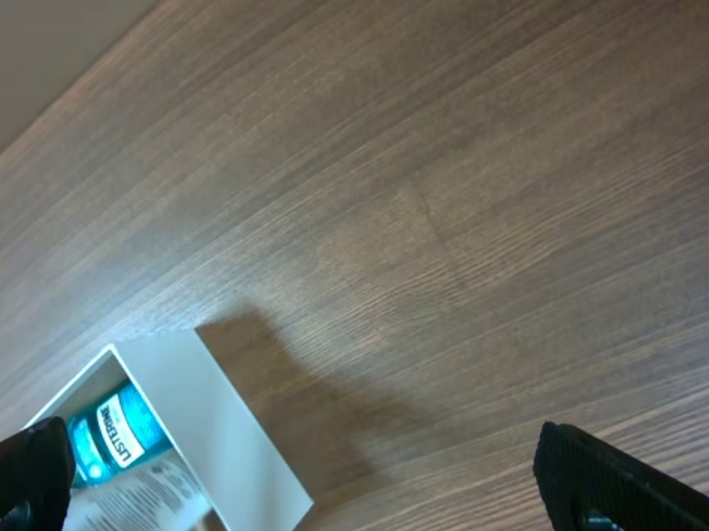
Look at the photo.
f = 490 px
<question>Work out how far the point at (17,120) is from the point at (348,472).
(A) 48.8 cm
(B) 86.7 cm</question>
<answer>A</answer>
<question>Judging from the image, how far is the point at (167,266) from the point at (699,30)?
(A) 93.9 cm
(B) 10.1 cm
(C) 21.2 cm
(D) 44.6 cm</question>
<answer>D</answer>
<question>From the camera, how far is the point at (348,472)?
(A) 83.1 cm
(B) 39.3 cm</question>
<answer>B</answer>
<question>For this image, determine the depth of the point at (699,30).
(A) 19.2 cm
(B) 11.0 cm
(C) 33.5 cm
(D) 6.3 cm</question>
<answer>C</answer>
